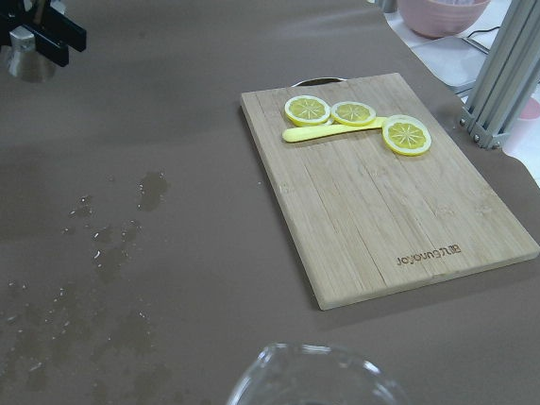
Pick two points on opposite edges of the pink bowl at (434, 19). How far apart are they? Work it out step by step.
Real size ~ 14.4 cm
Edges: (403, 18), (477, 18)
Apparent size = 477 - 403 = 74 px
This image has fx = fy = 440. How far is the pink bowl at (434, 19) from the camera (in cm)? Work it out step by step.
Depth = focal length * real size / apparent size = 440 * 14.4 / 74 = 85.6 cm
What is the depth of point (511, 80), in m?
0.492
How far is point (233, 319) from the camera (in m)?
0.399
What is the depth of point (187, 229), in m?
0.462
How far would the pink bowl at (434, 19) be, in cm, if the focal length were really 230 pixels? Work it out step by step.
Depth = focal length * real size / apparent size = 230 * 14.4 / 74 = 44.8 cm
